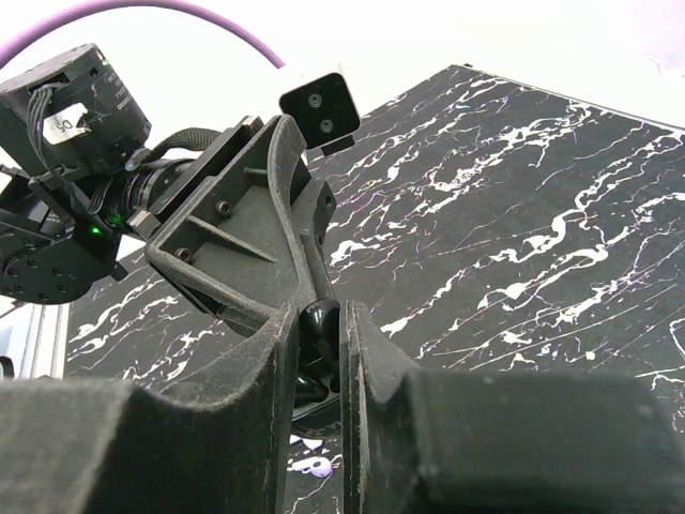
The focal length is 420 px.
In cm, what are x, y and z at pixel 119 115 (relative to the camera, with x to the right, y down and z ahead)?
(-11.9, -7.7, 22.1)

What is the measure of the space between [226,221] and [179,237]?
2.4 centimetres

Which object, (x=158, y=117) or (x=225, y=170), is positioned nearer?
(x=225, y=170)

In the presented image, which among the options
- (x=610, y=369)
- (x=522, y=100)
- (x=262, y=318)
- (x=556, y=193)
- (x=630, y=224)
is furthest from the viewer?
(x=522, y=100)

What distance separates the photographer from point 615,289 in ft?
1.095

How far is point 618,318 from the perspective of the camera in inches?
12.51

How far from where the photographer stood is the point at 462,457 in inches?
1.19

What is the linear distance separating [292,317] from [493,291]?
11.38 inches

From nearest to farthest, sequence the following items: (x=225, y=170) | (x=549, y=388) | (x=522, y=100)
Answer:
(x=549, y=388)
(x=225, y=170)
(x=522, y=100)

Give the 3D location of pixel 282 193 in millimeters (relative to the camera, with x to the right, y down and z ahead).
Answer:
(-28, -31, 193)

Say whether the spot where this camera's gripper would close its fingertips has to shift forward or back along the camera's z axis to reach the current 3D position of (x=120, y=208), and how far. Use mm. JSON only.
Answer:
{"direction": "forward", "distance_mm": 88}

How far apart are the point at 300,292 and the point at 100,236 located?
0.544 feet

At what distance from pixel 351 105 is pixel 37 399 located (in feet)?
0.803

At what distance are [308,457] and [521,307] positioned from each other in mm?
211

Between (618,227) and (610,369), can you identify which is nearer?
(610,369)

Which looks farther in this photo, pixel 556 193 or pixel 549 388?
pixel 556 193

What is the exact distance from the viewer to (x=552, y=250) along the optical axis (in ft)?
1.248

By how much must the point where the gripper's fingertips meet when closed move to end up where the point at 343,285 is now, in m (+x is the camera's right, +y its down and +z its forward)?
(0.008, 0.009, 0.291)

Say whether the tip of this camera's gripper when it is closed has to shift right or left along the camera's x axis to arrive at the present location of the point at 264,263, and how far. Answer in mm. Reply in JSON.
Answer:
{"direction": "left", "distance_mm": 25}

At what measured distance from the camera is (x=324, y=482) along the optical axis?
12.14 inches

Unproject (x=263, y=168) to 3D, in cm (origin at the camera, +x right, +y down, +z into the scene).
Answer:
(-4.0, -4.6, 21.0)

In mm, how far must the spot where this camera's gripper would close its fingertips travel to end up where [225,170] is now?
91

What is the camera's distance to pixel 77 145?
8.52 inches

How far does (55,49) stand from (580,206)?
0.620 metres

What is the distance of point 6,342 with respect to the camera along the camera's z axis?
0.592 metres

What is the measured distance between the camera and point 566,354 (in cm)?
31.2

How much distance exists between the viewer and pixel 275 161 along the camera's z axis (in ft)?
0.653
